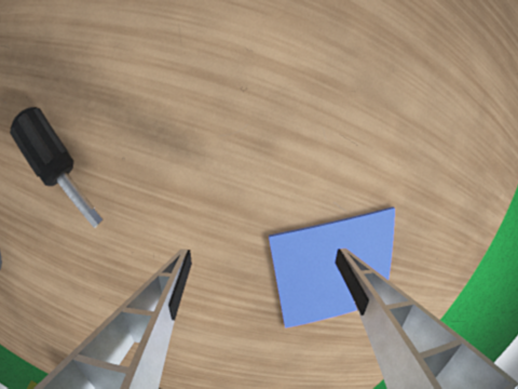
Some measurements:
- Is the tile seen at <316, 270> left or right of the robot hand?
- Right
- Compared with the jaws, is the screwdriver on the left or the right?
- Left
- Which way, and how far, should the hand shift sideways to be centered on the spot at <276, 307> (millimetres)? A rough figure will do.
- Right by 16 millimeters
- How far would my fingertips travel in a straight line to get to the spot at <400, 182> (millimetres)? A rough figure will do.
- About 116 millimeters
- Determine how far the end effector tips are from the spot at <250, 26>. Use millimetres. A rough figure will do.
- About 129 millimeters
